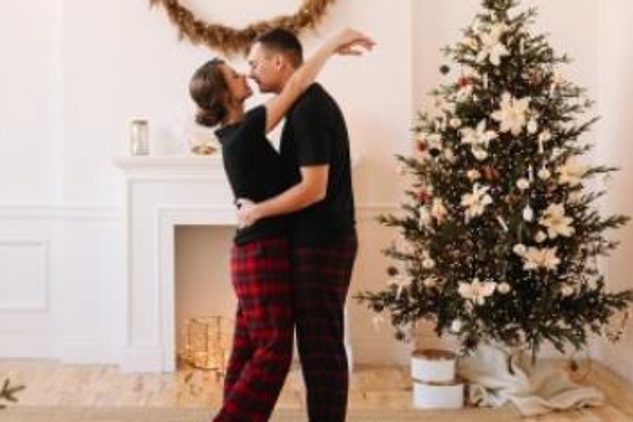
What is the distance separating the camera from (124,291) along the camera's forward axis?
5603 mm

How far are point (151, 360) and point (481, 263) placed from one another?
1.82 meters

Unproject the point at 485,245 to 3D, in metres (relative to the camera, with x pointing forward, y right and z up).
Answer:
(4.62, 0.71, -0.14)

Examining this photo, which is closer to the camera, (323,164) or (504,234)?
(323,164)

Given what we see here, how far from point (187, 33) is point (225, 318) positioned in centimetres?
150

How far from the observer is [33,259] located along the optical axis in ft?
19.0

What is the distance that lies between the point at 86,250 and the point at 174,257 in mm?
480

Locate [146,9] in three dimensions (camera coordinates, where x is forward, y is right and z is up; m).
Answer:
(5.62, -0.89, 1.05)

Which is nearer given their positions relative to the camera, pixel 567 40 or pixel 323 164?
pixel 323 164

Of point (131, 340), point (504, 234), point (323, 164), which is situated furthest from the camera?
point (131, 340)

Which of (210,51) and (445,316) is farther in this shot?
(210,51)

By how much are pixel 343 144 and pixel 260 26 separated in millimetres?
2116

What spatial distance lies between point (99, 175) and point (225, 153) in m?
2.20

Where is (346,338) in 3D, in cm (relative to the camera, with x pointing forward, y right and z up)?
(560, 15, -65)

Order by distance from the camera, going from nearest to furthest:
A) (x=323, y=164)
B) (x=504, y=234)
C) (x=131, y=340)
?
(x=323, y=164)
(x=504, y=234)
(x=131, y=340)

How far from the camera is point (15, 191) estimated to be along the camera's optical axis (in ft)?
19.0

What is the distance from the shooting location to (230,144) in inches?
141

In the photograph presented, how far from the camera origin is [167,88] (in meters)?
5.64

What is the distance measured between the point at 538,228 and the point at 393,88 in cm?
137

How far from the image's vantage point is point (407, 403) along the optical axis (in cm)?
489

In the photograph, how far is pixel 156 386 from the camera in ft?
16.9

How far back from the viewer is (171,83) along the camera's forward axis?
5642 millimetres

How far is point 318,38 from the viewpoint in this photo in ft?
18.5
